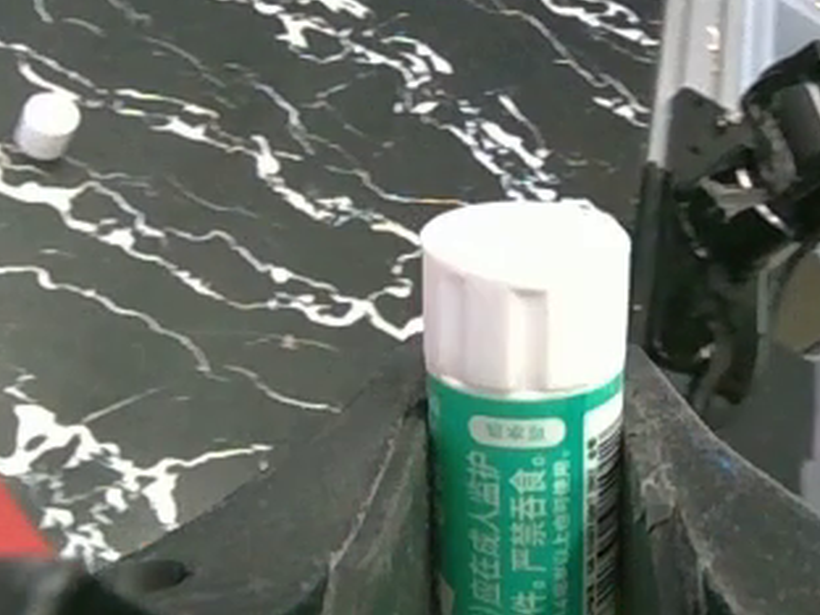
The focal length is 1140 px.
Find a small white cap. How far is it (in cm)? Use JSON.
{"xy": [526, 258], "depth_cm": 10.1}
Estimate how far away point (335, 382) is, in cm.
49.1
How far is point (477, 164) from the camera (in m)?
0.599
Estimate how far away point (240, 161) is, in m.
0.520
